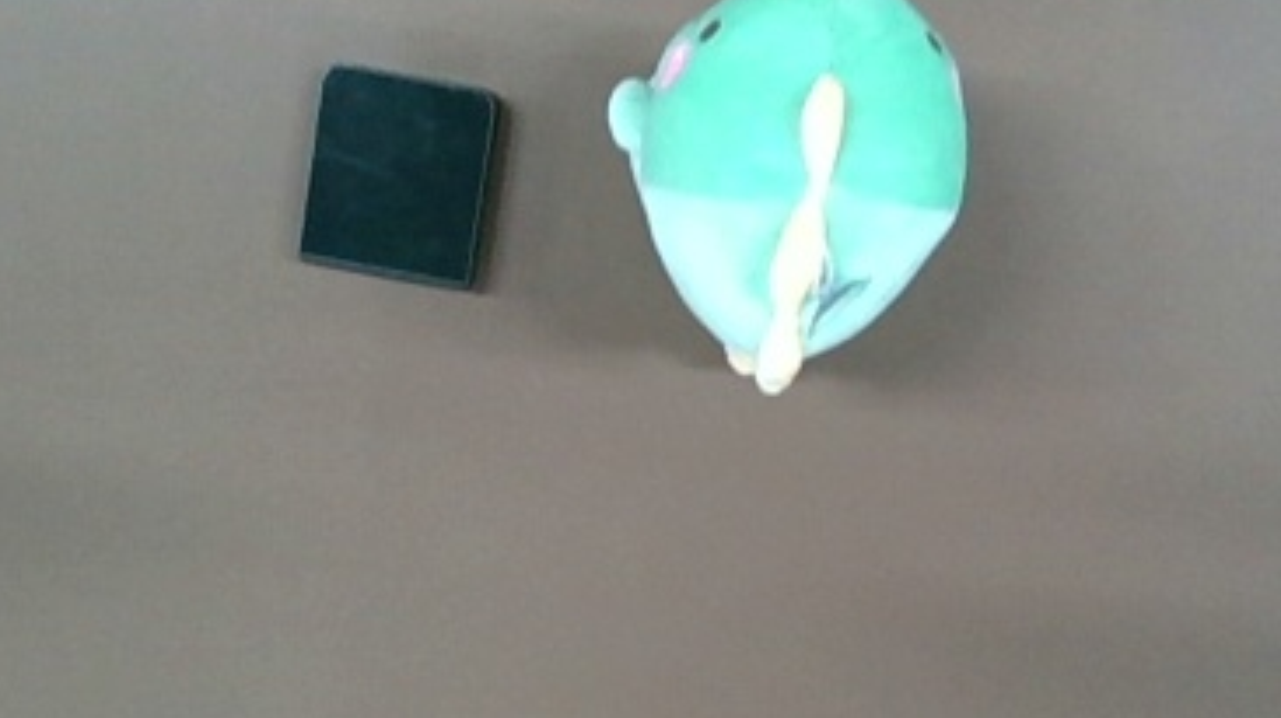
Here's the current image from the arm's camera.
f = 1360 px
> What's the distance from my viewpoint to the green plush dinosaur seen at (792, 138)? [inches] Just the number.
15.4
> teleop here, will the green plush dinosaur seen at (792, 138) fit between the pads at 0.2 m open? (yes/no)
yes
